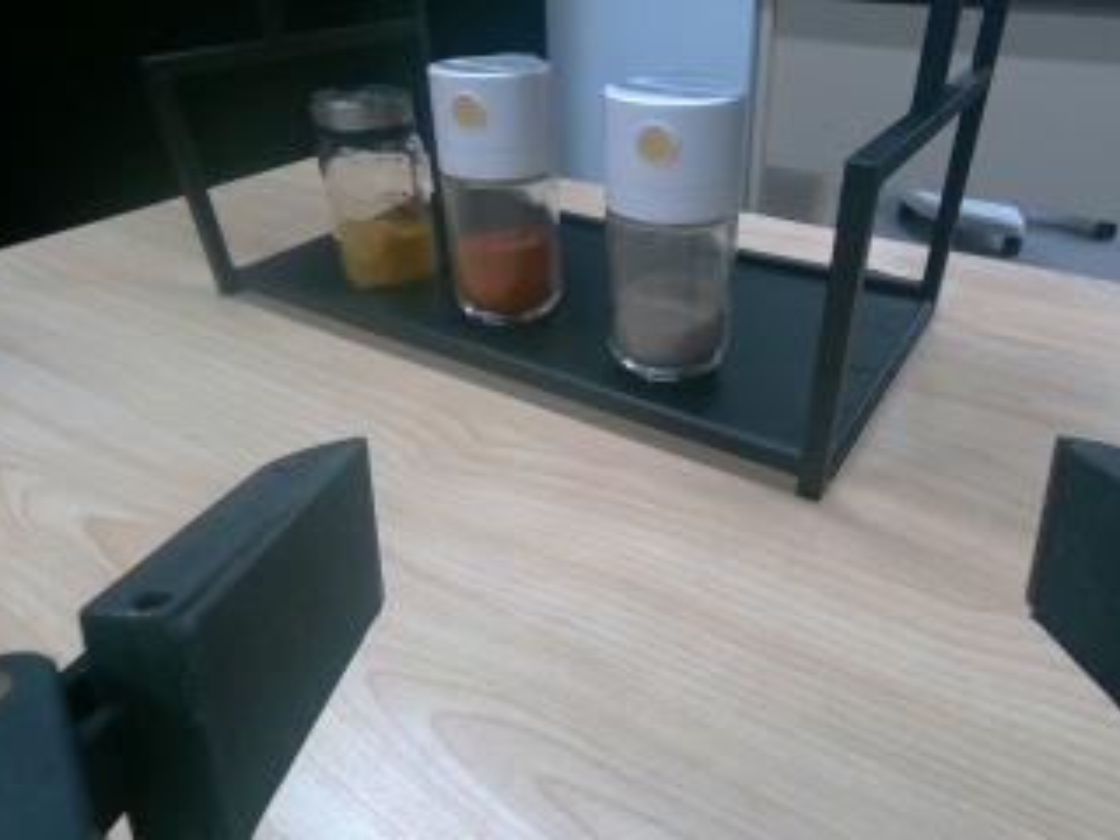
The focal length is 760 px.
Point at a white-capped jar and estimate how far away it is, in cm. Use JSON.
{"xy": [673, 113], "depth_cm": 31.7}
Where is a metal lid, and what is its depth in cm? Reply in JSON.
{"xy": [376, 106], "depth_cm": 45.3}
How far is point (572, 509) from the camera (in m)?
0.339
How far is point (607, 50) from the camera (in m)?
1.848
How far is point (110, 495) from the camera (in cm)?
35.0
